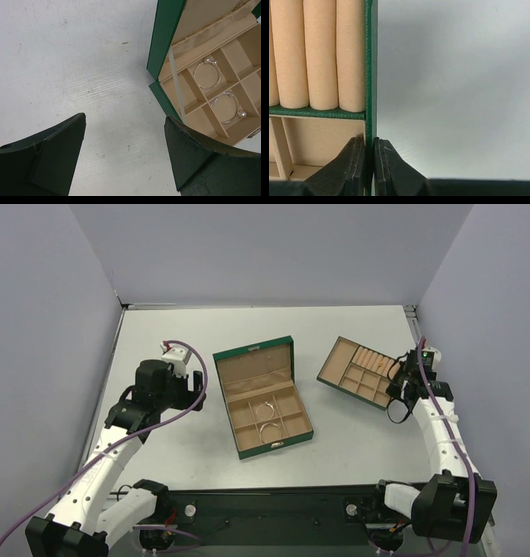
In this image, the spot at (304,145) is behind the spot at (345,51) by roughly 0.035 m.
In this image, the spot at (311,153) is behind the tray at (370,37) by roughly 0.040 m.
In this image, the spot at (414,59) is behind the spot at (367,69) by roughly 0.156 m.
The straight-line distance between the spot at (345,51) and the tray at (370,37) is 0.014 m.
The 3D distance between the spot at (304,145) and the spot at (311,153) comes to 0.007 m.
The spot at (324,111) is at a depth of 0.123 m.
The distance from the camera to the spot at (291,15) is 0.112 m.
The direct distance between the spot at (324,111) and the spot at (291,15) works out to 0.047 m.
